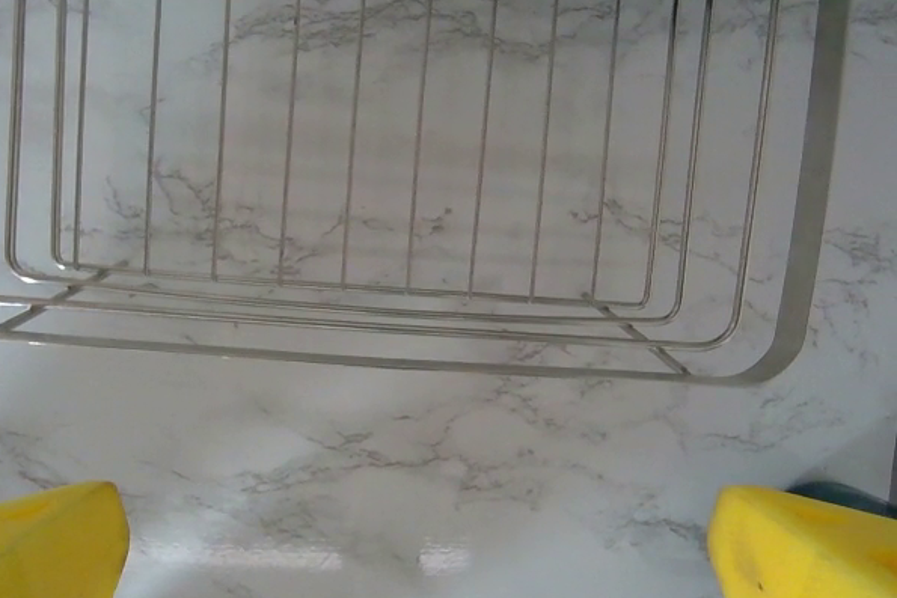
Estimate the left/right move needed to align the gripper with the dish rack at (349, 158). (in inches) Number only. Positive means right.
-1.4
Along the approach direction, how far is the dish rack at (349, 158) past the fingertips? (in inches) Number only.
8.9
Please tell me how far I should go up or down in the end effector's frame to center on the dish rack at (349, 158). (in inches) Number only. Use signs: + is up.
0.2
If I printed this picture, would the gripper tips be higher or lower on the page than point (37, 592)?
higher
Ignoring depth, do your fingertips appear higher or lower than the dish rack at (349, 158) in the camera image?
lower
